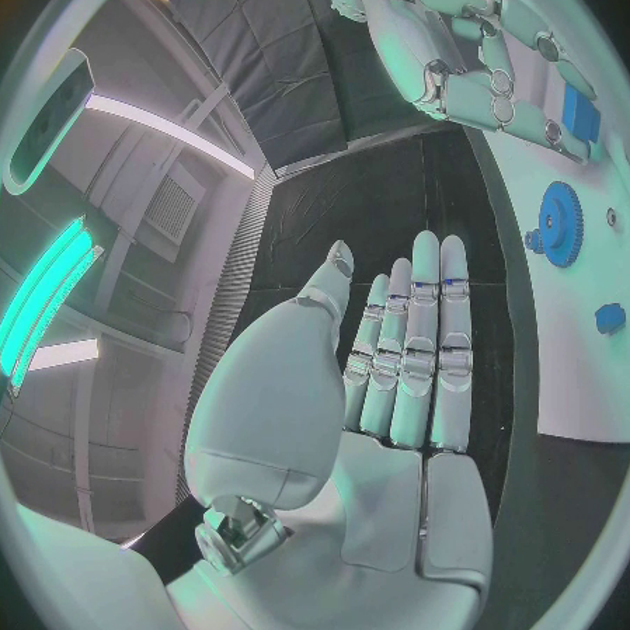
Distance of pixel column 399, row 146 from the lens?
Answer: Maybe 90cm.
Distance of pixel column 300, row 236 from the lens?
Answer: Maybe 109cm.
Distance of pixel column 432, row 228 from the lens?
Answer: Maybe 68cm.
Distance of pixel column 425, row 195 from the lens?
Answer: Maybe 73cm.
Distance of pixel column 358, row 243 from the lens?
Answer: Maybe 86cm.
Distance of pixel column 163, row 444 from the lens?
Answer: Maybe 128cm.
